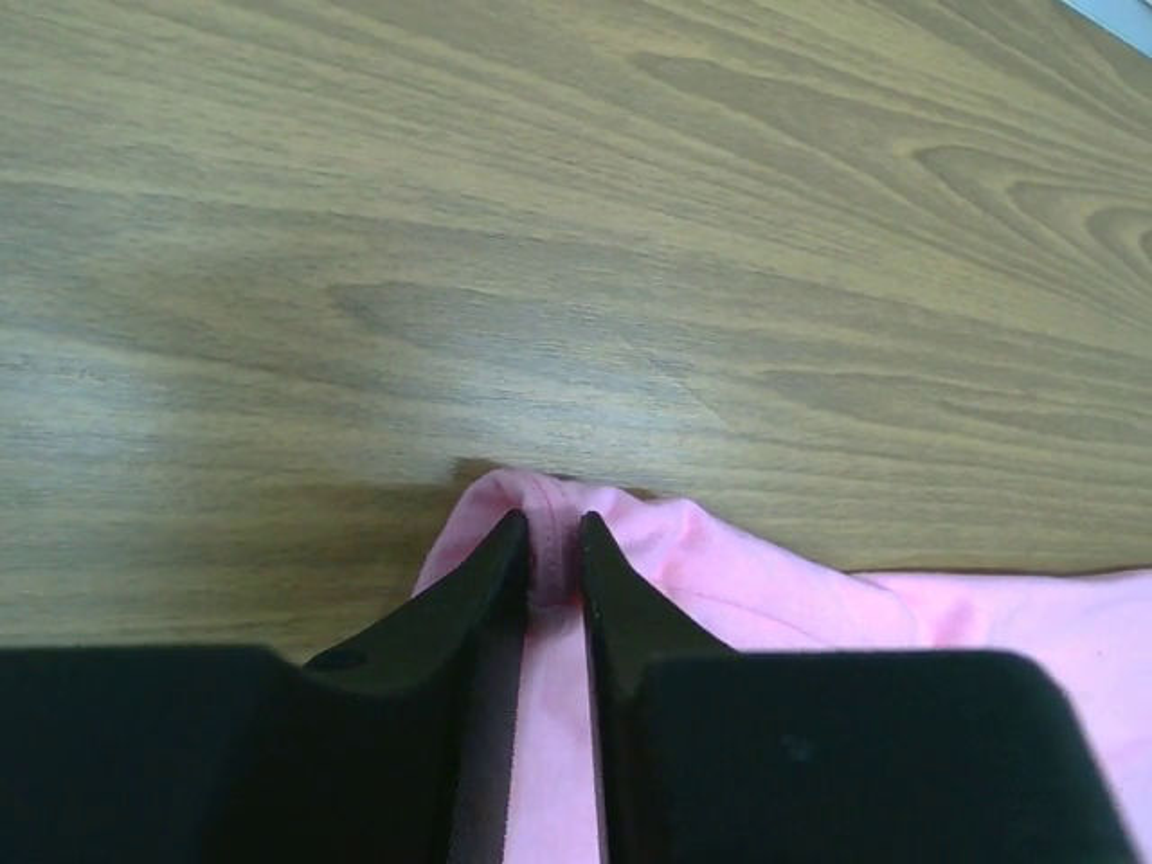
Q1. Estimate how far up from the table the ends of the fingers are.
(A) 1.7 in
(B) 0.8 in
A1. B

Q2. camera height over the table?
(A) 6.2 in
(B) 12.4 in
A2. A

